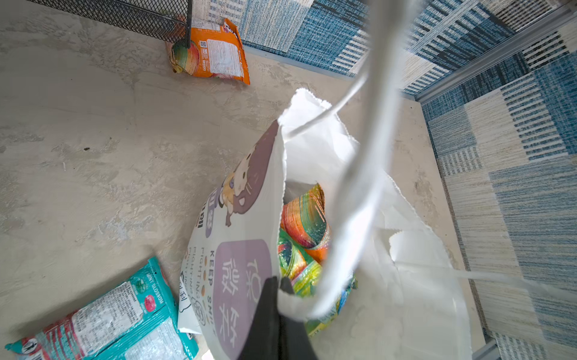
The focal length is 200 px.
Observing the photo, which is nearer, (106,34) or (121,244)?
(121,244)

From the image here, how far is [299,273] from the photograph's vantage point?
190 millimetres

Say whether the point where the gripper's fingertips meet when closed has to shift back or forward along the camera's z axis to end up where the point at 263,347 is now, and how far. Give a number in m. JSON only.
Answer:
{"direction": "back", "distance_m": 0.036}

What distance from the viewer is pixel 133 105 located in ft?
1.088

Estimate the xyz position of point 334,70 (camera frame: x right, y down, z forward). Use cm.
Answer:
(17.2, -28.8, 59.7)

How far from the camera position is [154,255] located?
0.963 feet

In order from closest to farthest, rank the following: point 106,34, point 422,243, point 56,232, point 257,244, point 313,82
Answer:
point 257,244, point 422,243, point 56,232, point 106,34, point 313,82

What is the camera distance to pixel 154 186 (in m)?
0.315

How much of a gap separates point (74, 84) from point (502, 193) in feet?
3.268

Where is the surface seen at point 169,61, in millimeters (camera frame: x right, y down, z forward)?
(-200, -198, 377)

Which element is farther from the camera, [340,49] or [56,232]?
[340,49]

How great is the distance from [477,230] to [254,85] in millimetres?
765

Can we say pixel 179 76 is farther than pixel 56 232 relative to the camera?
Yes

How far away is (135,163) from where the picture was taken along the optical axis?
1.024ft

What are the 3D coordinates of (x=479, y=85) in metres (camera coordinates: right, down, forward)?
(0.625, -0.253, 0.615)

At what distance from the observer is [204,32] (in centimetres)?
37.5

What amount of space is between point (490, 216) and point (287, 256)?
0.732 m

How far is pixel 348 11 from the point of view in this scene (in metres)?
0.444

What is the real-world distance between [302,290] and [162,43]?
455mm

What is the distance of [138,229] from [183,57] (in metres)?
0.280

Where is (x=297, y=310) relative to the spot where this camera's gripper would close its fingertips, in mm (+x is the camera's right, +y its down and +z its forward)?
(8, -6, -24)

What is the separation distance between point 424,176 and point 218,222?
2.257ft

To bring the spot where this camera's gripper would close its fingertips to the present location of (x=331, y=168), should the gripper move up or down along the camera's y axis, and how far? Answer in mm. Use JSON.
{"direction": "up", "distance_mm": 56}

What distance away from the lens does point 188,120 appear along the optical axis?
14.31 inches

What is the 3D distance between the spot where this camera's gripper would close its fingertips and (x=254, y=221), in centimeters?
3.5

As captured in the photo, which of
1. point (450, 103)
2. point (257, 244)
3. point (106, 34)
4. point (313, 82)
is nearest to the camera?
point (257, 244)

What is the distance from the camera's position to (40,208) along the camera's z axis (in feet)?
0.840
